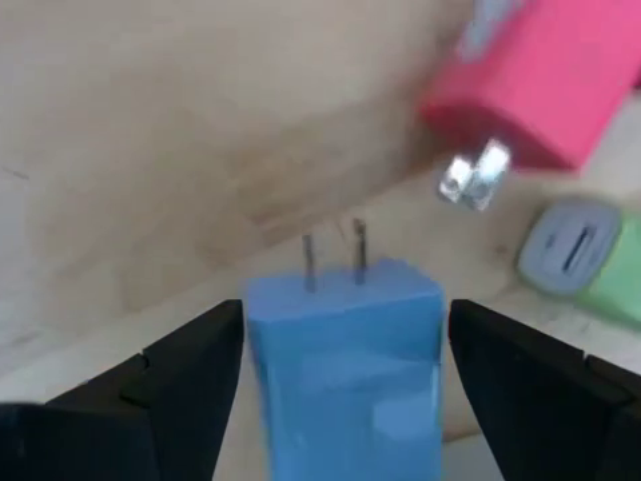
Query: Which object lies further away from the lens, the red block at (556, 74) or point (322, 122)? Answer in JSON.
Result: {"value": "point (322, 122)"}
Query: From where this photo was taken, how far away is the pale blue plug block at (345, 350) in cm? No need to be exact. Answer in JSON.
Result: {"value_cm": 9}
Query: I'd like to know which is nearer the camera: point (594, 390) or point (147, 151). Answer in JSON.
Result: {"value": "point (594, 390)"}
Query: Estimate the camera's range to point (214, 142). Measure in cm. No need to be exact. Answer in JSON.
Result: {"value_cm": 10}
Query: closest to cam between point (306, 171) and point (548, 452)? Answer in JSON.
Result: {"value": "point (548, 452)"}
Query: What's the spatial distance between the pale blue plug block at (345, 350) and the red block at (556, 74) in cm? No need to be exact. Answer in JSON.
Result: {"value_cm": 7}
